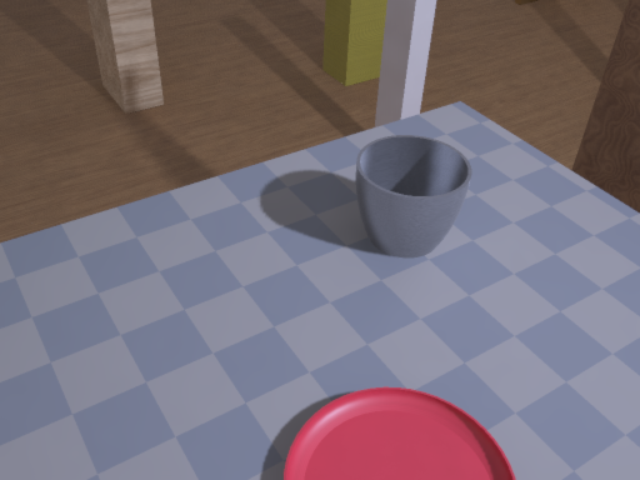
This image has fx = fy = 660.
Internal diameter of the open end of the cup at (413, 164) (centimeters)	8.9
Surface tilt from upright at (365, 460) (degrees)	90
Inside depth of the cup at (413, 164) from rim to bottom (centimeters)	6.6
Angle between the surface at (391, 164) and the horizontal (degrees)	83
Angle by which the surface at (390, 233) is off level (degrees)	77
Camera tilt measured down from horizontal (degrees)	40
